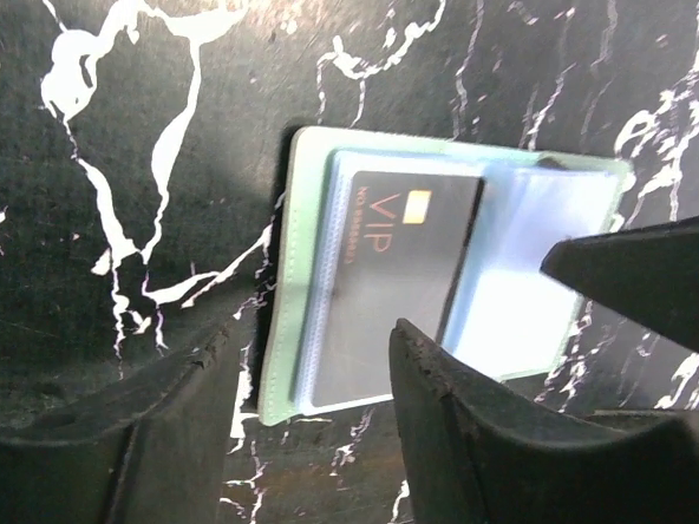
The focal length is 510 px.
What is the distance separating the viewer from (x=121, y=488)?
0.06 m

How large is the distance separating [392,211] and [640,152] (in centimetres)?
13.9

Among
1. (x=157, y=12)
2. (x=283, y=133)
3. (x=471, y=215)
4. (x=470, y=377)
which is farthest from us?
(x=471, y=215)

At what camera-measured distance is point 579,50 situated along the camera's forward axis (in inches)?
7.56

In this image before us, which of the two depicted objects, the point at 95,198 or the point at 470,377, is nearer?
the point at 470,377

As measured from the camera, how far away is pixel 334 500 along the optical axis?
0.741ft

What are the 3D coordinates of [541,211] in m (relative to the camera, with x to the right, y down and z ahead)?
(0.073, -0.019, 0.199)

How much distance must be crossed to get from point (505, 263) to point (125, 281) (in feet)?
0.46

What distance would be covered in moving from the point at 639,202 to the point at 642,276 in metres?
0.09

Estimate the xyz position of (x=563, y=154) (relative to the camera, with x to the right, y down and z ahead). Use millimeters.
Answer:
(85, -43, 207)

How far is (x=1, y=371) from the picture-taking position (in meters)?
0.14

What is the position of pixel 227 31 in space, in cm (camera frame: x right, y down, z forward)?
(-3.2, -6.0, 13.1)

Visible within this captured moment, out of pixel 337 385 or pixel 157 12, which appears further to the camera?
pixel 337 385

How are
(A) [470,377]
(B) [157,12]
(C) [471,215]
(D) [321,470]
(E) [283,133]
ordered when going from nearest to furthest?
(A) [470,377]
(B) [157,12]
(E) [283,133]
(C) [471,215]
(D) [321,470]

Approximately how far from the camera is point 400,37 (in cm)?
15.5

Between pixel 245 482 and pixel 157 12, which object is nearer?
pixel 157 12

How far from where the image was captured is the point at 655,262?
0.17m

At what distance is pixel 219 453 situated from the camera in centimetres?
11.4

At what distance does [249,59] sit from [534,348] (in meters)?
0.18

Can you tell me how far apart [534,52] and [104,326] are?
0.17 metres

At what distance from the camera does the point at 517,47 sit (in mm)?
178

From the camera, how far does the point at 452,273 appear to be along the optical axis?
18.7cm

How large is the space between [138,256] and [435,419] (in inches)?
3.81
